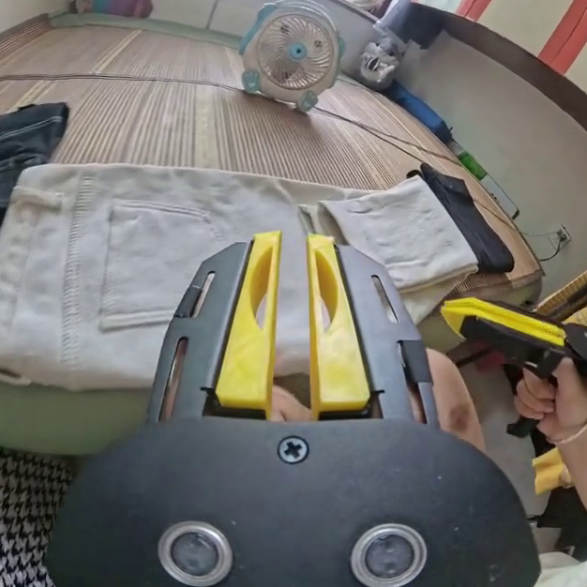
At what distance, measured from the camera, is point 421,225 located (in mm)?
493

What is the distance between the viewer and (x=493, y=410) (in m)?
1.181

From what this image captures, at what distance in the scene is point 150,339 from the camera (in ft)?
0.813

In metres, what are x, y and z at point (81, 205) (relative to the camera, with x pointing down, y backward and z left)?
(-0.094, -0.246, 0.259)

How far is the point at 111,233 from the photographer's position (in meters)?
0.262

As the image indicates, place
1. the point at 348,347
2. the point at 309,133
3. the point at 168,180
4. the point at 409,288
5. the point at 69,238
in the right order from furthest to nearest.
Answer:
the point at 309,133 > the point at 409,288 > the point at 168,180 > the point at 69,238 > the point at 348,347

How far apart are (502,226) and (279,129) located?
3.470 feet

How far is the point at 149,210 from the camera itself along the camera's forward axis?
11.82 inches

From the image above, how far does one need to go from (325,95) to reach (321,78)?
1.224 feet

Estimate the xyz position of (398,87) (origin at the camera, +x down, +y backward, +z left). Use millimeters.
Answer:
(-1506, -1475, -791)

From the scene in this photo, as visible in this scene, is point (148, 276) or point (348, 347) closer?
point (348, 347)

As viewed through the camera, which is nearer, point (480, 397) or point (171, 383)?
point (171, 383)

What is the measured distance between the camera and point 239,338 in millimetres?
80

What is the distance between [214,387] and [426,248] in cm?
50.2

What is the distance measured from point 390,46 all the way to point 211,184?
2000mm

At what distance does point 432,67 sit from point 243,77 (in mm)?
1752

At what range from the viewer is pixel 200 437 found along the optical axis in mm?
53

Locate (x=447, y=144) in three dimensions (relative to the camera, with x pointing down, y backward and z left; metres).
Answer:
(-0.991, -1.437, -1.079)

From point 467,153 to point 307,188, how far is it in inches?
65.05

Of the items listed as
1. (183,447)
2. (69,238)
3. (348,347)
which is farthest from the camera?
(69,238)

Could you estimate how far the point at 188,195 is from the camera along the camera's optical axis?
13.36 inches

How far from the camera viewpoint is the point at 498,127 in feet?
3.750

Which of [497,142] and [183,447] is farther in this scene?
[497,142]
